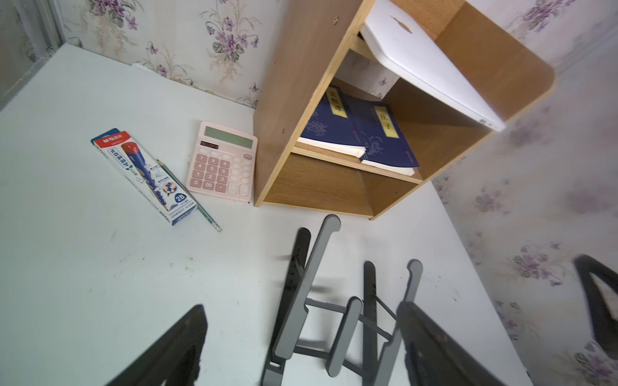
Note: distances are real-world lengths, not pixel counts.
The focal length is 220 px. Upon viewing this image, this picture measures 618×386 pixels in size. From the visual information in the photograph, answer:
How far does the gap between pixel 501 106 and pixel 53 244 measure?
0.67 metres

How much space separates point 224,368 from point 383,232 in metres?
0.44

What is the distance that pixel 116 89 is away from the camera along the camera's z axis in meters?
0.43

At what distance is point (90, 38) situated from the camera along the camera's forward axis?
45.7cm

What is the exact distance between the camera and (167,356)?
6.9 cm

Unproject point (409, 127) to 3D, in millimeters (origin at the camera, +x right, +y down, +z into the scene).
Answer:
(229, -130, 479)

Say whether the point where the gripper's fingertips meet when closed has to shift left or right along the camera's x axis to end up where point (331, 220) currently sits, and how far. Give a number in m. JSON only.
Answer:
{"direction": "right", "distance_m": 0.040}

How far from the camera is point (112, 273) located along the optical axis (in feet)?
0.95

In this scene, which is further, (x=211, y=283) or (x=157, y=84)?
(x=157, y=84)

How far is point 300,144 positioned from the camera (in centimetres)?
31.8

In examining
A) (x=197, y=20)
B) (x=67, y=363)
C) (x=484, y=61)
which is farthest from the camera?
(x=197, y=20)

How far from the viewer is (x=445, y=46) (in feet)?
1.42

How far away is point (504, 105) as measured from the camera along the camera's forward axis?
13.24 inches

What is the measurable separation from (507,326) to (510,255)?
203mm

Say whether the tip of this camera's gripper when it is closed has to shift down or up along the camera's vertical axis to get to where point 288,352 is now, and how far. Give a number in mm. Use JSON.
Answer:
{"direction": "down", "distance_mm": 170}

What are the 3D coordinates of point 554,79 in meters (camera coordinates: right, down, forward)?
(0.336, -0.140, 0.292)

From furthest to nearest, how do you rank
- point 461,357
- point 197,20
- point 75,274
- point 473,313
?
point 473,313, point 197,20, point 75,274, point 461,357

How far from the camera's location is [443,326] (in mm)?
505

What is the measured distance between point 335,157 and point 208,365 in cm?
32.5

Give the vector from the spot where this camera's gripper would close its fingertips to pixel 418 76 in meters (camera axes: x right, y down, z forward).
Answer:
(0.111, -0.156, 0.117)

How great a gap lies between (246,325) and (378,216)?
374mm

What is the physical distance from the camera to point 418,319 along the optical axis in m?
0.08

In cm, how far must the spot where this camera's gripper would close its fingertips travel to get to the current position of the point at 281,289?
30.8

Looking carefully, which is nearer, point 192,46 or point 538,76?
point 538,76

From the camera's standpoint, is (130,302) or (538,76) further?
(538,76)

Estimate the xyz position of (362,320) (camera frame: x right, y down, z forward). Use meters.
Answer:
(0.091, 0.196, 0.348)

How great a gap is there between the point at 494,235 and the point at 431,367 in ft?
2.92
